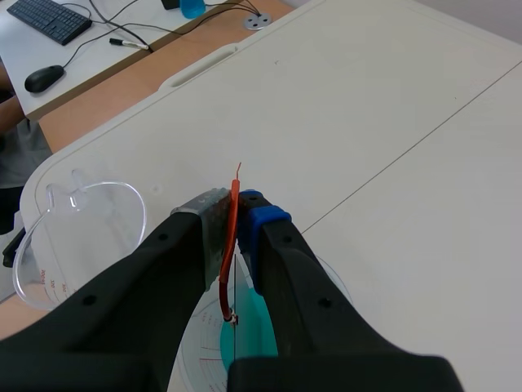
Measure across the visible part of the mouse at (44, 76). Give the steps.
Actual size ≈ 10.2 cm
Edge pixels: (27, 90), (59, 65)
Apparent size = sqrt((59 - 27)^2 + (90 - 65)^2) = 41 px
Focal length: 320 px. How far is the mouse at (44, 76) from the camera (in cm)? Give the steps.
Distance from the camera = focal length * actual size / apparent size = 320 * 10.2 / 41 = 79.6 cm
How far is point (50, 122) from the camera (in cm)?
76.2
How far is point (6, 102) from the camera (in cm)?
87.6
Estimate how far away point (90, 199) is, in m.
0.240
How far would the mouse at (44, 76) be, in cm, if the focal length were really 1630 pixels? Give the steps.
Distance from the camera = focal length * actual size / apparent size = 1630 * 10.2 / 41 = 405.5 cm
